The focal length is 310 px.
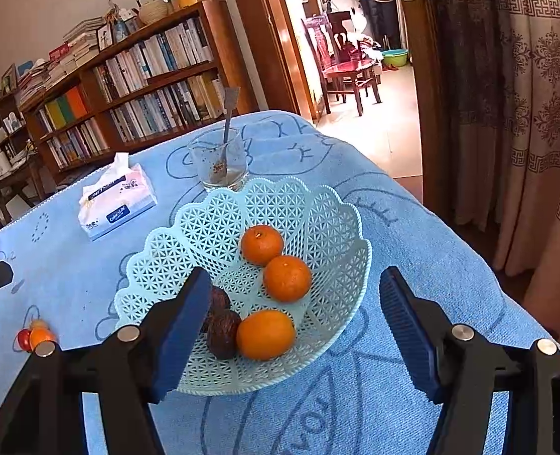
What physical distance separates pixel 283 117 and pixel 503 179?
31.60 inches

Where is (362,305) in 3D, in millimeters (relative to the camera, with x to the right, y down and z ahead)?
(62, 61, 225)

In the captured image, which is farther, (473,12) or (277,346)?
(473,12)

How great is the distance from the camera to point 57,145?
1682 millimetres

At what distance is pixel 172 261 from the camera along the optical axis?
0.297m

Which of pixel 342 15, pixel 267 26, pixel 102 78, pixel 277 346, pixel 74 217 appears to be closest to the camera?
pixel 277 346

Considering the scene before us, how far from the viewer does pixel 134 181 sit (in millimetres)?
428

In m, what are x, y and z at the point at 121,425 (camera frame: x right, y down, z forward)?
(-0.033, 0.042, 0.049)

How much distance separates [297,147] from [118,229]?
11.73 inches

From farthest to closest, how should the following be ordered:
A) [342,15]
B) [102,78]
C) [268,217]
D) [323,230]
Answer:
[342,15] > [102,78] > [268,217] > [323,230]

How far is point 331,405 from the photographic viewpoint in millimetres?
180

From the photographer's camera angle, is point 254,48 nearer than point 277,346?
No

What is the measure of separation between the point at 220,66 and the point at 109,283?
1025mm

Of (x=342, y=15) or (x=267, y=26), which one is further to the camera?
(x=342, y=15)

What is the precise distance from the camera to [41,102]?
146.1cm

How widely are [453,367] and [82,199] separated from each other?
516 millimetres

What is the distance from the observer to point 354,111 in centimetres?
263.3

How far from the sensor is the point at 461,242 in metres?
0.216

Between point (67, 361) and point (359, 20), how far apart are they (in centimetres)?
316.4

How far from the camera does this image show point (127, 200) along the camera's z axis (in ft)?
1.379

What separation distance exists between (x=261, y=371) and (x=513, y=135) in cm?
83.4

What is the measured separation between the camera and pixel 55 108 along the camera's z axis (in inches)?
59.96

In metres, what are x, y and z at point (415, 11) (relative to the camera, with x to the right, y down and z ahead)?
(0.276, -0.433, 0.468)
